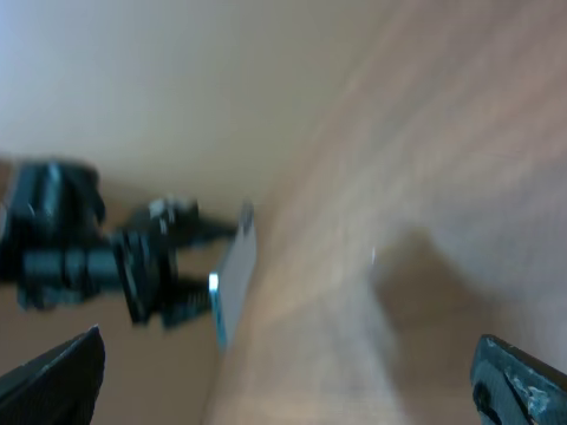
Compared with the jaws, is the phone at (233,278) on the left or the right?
Left.

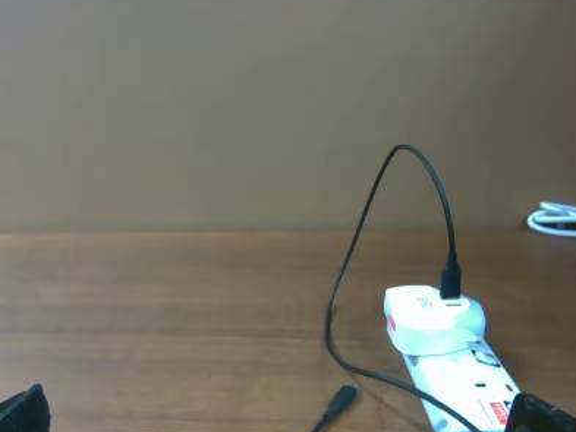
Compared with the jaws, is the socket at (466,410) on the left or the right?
Right.

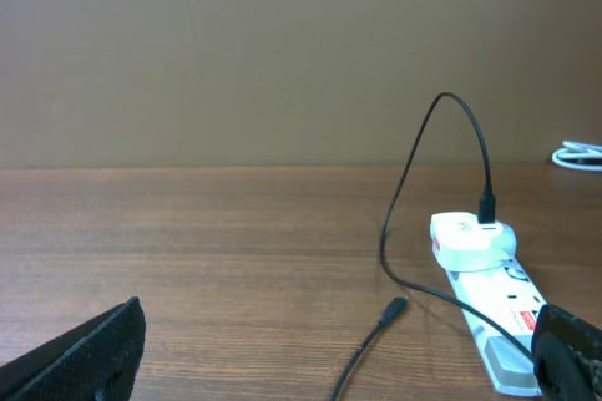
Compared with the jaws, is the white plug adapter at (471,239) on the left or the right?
Right.

